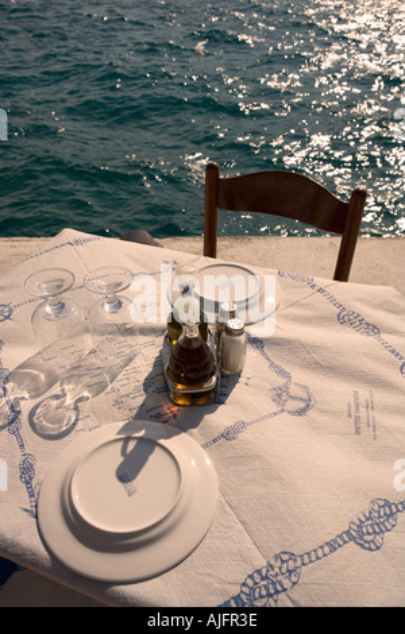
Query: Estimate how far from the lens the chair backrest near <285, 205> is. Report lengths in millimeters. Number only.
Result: 1444
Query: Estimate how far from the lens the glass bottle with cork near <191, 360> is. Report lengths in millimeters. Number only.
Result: 943
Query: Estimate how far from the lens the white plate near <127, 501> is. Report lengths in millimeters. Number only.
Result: 842
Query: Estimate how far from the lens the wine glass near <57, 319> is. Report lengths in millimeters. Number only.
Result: 1024
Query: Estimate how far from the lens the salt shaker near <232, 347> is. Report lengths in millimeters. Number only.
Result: 1000
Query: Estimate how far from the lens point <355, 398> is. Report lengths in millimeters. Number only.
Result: 993
